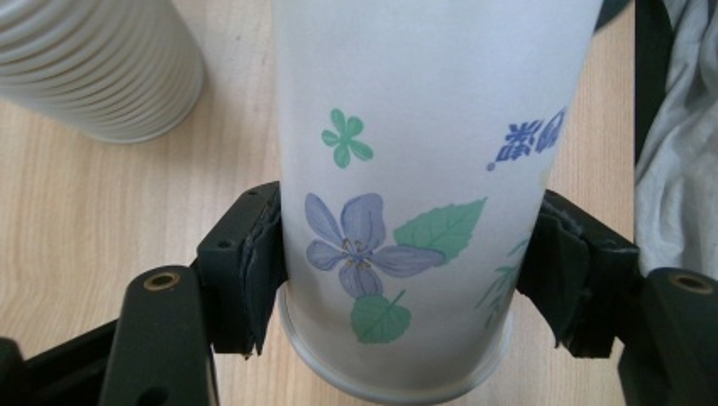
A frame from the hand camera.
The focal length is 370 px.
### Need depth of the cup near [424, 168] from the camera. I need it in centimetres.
5.8 cm

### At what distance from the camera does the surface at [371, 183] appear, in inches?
2.4 in

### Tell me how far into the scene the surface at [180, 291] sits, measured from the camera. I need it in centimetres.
6.4 cm

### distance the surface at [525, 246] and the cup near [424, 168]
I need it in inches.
1.3 in

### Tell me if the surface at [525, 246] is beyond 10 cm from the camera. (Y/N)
N

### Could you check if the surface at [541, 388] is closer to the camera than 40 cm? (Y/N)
Y

